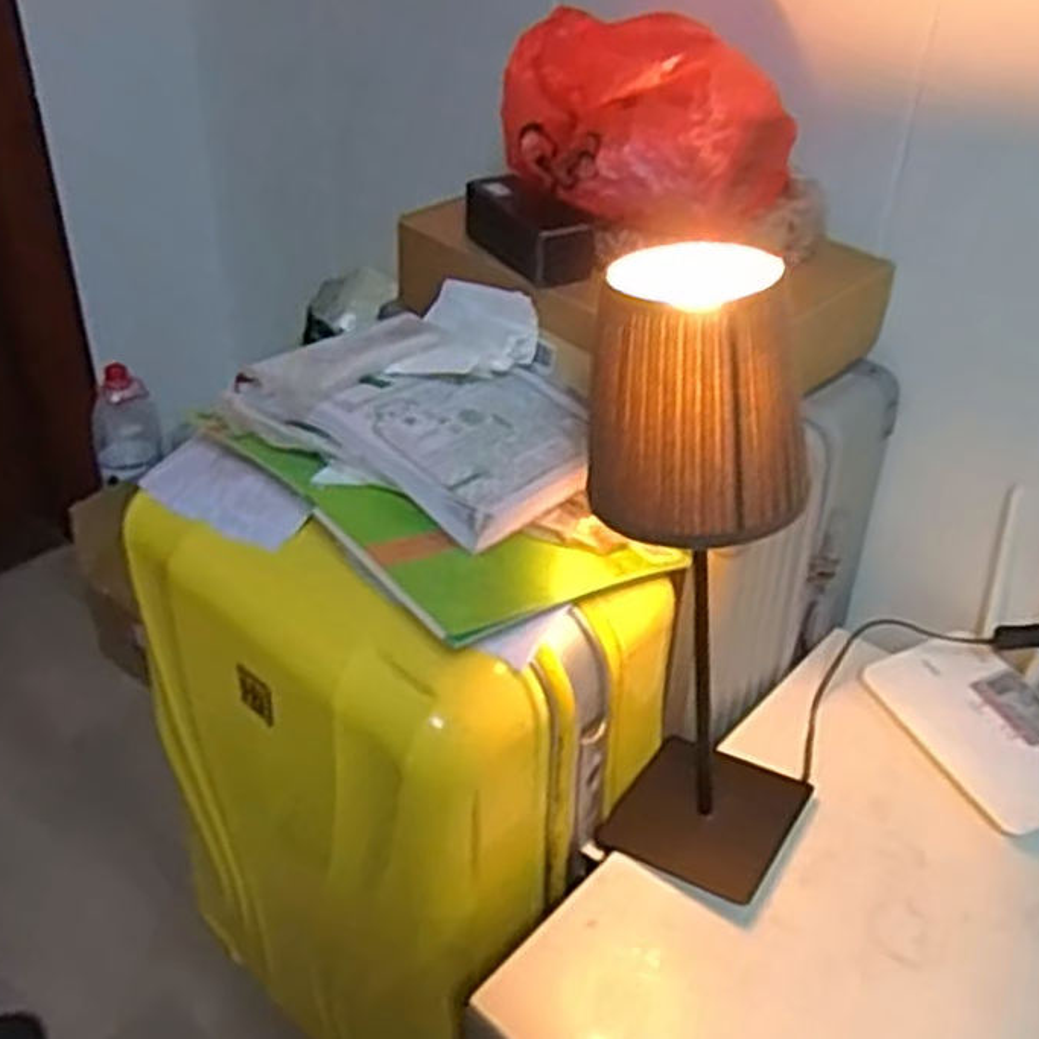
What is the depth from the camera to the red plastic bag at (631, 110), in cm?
90.4
